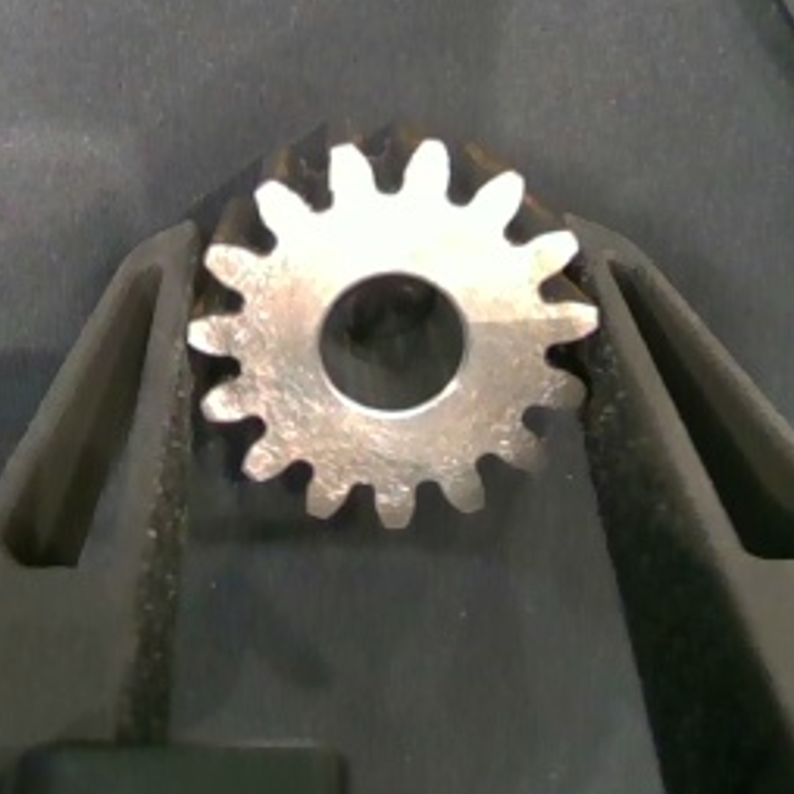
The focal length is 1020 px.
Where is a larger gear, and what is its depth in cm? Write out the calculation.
Position in the image: (395, 257)
Opposite edges: (364, 483), (426, 142)
Apparent size = sqrt((426 - 364)**2 + (483 - 142)**2) = 347 px
Actual size ~ 3.6 cm
Depth = focal length * actual size / apparent size = 1020 * 3.6 / 347 = 10.6 cm
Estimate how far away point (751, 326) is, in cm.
12.7
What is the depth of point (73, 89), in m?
0.122
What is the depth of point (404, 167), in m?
0.099
